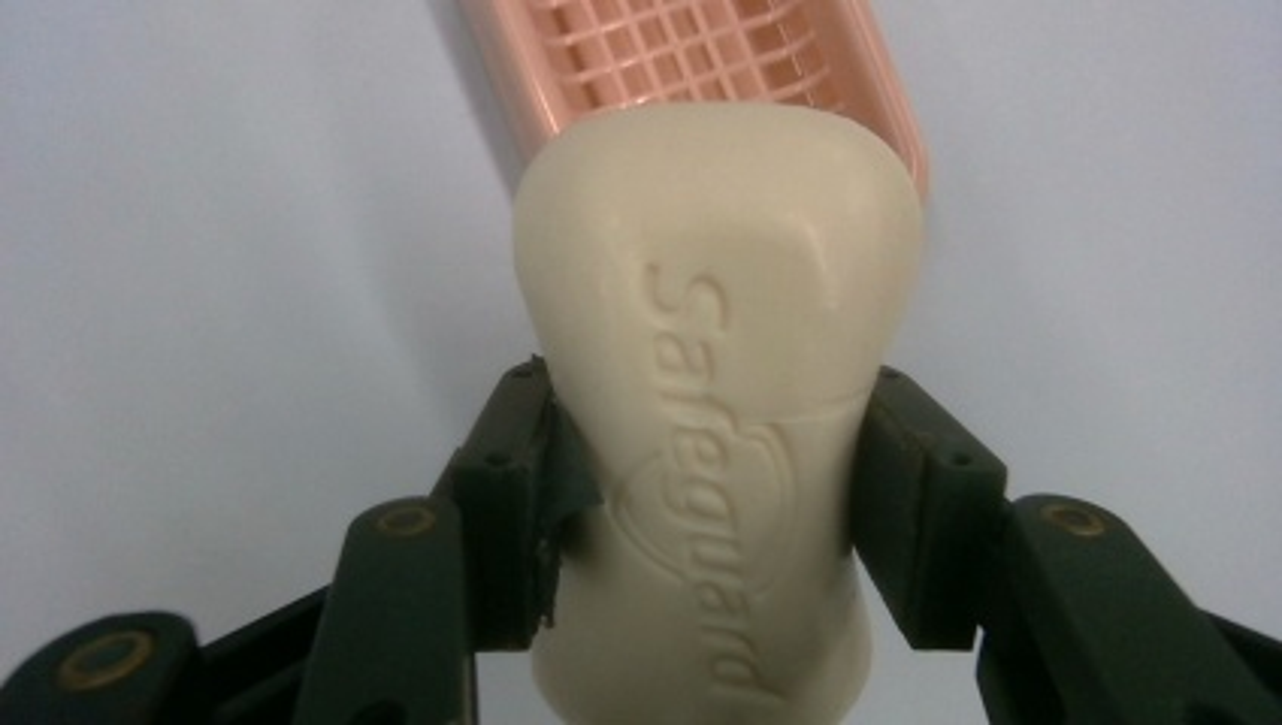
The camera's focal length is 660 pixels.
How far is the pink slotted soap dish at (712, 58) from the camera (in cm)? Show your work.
Real size ≈ 10.5 cm
Edge pixels: (497, 98), (905, 98)
Size in pixels = 905 - 497 = 408 px
Distance = focal length · real size / size in pixels = 660 · 10.5 / 408 = 17.0 cm
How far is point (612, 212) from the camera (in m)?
0.076
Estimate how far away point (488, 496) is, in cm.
7.1
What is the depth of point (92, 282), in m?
0.152
